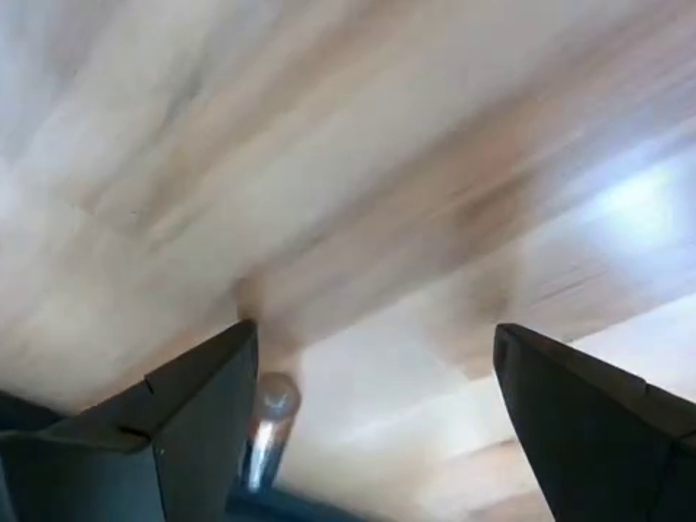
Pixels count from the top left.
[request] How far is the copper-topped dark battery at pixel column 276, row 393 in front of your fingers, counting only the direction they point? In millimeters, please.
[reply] Roughly 10 millimeters
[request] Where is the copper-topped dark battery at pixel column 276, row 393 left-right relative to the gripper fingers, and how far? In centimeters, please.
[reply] 2.5 centimeters to the left
